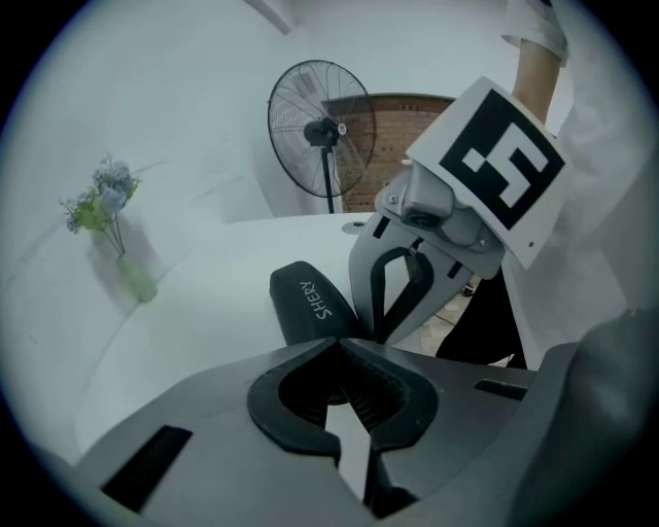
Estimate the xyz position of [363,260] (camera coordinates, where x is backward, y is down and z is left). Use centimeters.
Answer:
(-12.0, -0.1, -2.4)

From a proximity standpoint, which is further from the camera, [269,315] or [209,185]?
[209,185]

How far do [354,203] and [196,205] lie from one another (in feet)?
5.048

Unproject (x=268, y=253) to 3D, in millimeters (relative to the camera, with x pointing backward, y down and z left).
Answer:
(-314, -17, 138)

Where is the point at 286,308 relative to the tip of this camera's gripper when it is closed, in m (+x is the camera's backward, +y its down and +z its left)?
(-0.034, -0.008, 0.053)

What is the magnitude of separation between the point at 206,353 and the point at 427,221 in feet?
0.908

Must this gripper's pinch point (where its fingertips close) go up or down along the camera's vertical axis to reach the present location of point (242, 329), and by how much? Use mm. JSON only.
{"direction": "down", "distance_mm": 39}

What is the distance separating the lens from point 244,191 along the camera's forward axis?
0.612m

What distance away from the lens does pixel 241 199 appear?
1.963ft

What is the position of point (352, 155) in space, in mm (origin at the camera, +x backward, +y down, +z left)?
(-886, -682, -123)

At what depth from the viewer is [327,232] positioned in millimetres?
345

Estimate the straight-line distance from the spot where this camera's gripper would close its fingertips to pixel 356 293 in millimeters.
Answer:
34

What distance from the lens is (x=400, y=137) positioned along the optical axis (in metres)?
1.196

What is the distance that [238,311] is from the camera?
20.7 centimetres

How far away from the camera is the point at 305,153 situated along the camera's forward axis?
76.4 cm

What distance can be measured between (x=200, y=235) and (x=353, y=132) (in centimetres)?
133.4

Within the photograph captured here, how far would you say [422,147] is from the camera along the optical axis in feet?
0.208

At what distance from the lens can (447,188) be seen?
6.7 centimetres

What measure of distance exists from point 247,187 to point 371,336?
30.45 inches

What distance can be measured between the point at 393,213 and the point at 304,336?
0.121 m

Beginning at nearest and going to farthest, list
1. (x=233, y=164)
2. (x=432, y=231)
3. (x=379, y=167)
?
(x=432, y=231)
(x=233, y=164)
(x=379, y=167)

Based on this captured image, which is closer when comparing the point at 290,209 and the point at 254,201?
the point at 254,201

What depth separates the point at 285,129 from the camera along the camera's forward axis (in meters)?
0.566

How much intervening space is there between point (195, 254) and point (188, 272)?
91 mm

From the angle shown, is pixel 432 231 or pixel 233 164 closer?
pixel 432 231

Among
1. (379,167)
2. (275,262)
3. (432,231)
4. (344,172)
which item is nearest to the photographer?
(432,231)

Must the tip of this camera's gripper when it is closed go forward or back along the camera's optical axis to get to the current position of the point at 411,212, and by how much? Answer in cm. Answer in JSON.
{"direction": "back", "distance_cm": 3.0}
